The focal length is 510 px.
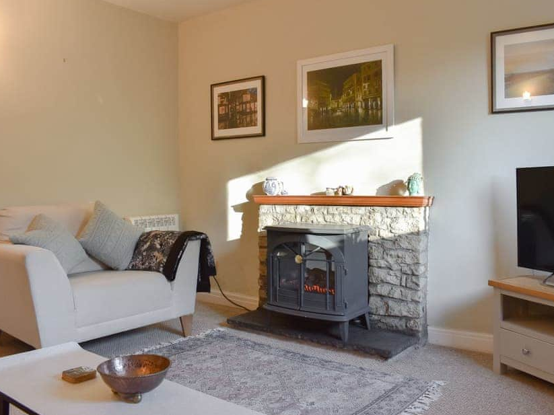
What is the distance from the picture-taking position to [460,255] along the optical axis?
326 cm

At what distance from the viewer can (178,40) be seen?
4820mm

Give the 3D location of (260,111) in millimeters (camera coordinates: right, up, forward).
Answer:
(-133, 788, 4192)

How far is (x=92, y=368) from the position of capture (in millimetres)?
1804

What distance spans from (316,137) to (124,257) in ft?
5.40

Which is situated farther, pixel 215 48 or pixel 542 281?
pixel 215 48

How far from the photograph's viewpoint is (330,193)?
3.64 meters

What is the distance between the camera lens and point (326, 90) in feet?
12.5

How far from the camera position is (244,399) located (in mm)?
2428

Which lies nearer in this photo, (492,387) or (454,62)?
(492,387)

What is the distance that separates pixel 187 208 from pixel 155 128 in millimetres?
793

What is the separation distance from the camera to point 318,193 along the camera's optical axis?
386 centimetres

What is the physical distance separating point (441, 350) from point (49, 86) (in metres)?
3.37

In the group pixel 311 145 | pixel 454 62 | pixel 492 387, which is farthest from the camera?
pixel 311 145

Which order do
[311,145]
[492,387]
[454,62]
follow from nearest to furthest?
[492,387] → [454,62] → [311,145]

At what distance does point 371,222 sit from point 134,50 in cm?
260

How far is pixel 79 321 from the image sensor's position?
113 inches

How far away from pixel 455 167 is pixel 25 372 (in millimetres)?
2638

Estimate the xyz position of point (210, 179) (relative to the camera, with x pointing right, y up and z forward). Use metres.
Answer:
(-0.60, 0.25, 4.59)

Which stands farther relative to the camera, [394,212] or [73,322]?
[394,212]

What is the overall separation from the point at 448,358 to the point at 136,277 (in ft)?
6.46

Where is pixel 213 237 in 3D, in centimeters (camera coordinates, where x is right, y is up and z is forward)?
(-58, -27, 459)

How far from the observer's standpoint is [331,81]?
377cm
